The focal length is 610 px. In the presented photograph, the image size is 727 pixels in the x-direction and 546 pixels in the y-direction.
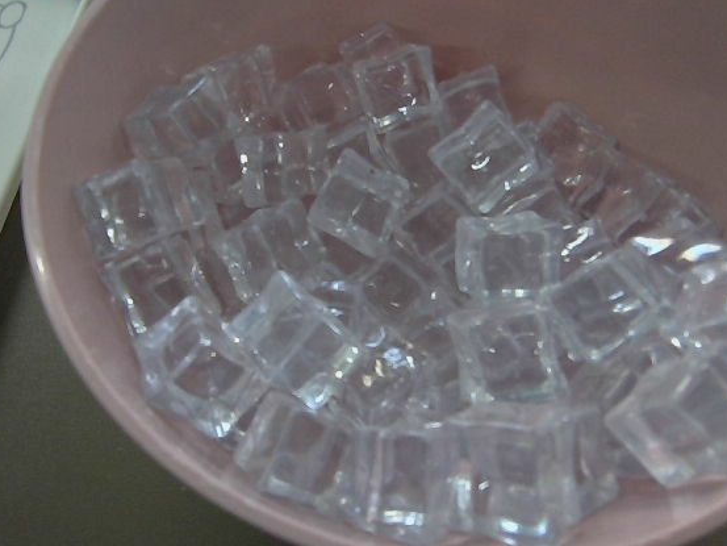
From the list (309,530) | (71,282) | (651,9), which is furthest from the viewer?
(651,9)

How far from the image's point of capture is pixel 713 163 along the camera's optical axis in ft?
0.632

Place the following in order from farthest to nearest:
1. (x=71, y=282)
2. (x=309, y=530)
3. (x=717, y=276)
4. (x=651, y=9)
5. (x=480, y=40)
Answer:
(x=480, y=40)
(x=651, y=9)
(x=717, y=276)
(x=71, y=282)
(x=309, y=530)

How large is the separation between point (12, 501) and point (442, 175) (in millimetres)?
174

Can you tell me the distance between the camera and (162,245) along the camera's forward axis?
0.536ft

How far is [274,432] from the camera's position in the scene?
14.0 cm

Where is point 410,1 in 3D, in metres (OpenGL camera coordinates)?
(0.017, 0.095, -0.214)

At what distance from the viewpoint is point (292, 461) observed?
0.451 ft

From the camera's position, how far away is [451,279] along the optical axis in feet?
0.620

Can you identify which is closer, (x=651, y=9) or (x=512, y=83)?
(x=651, y=9)

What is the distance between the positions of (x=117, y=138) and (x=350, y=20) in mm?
94

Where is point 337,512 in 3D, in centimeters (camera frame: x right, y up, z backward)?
(-0.6, -5.1, -13.1)

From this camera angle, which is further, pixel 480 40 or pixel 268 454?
pixel 480 40

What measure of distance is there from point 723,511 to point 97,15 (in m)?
0.180

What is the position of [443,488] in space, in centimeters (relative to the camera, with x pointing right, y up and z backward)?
(1.8, -4.8, -13.6)

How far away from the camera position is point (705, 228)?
18.6 centimetres

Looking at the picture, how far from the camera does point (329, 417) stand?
0.147 m

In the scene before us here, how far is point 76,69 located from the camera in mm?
153

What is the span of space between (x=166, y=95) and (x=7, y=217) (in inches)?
4.11

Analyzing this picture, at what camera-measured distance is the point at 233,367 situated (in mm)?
151

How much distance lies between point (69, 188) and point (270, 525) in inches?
3.79

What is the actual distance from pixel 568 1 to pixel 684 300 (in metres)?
0.105

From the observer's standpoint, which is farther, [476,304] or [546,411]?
[476,304]
